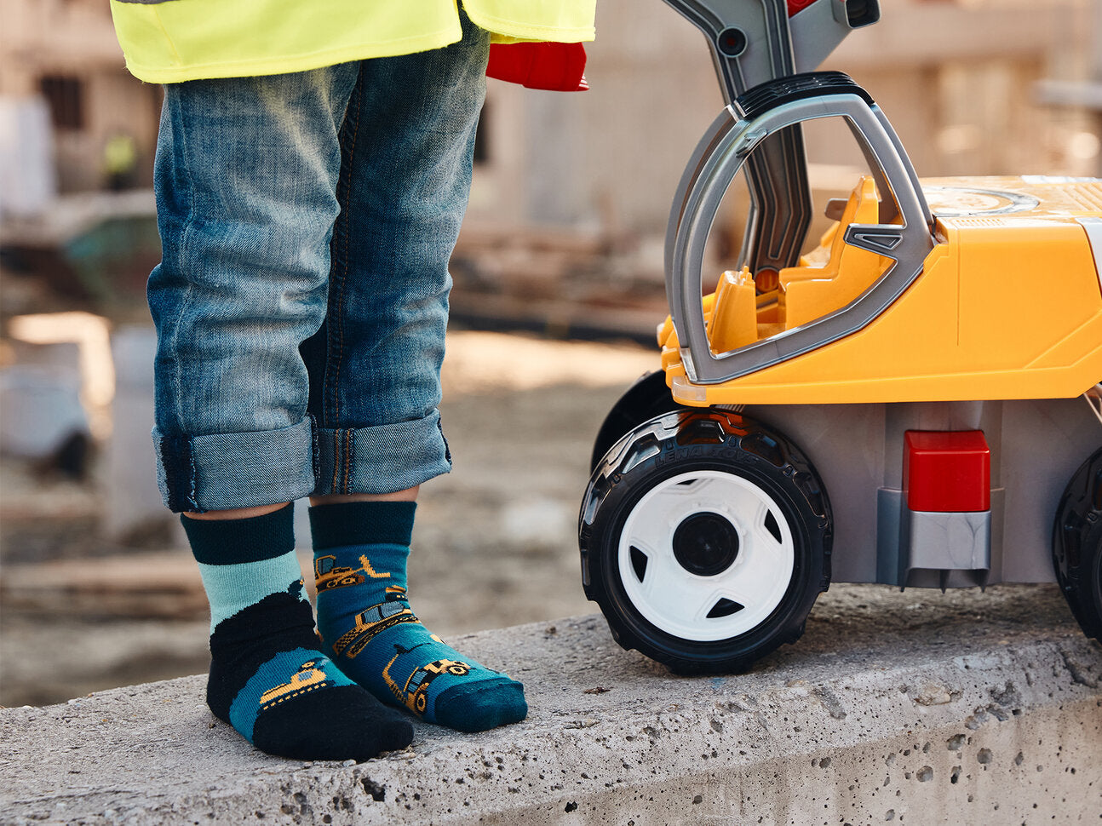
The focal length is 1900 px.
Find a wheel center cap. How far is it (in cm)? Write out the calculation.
Pixel: (705, 544)
Opposite edges: (674, 544), (737, 544)
Size in the image = 737 - 674 = 63 px
Physical size ≈ 4.3 cm
Depth = focal length * physical size / size in the image = 1900 * 4.3 / 63 = 129.7 cm
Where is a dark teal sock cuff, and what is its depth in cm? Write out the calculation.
Pixel: (242, 537)
Opposite edges: (188, 542), (293, 532)
Size in the image = sqrt((293 - 188)^2 + (542 - 532)^2) = 105 px
Physical size ≈ 6.5 cm
Depth = focal length * physical size / size in the image = 1900 * 6.5 / 105 = 117.6 cm
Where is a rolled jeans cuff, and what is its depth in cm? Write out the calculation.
Pixel: (235, 468)
Opposite edges: (157, 475), (313, 461)
Size in the image = sqrt((313 - 157)^2 + (475 - 461)^2) = 157 px
Physical size ≈ 9.5 cm
Depth = focal length * physical size / size in the image = 1900 * 9.5 / 157 = 115.0 cm
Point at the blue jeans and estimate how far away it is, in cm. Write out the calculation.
Pixel: (310, 275)
Opposite edges: (254, 503), (363, 60)
Size in the image = sqrt((363 - 254)^2 + (503 - 60)^2) = 456 px
Physical size ≈ 27.9 cm
Depth = focal length * physical size / size in the image = 1900 * 27.9 / 456 = 116.2 cm
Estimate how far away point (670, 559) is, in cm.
126.9
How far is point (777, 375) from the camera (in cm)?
124.9
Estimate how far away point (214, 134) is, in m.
1.122
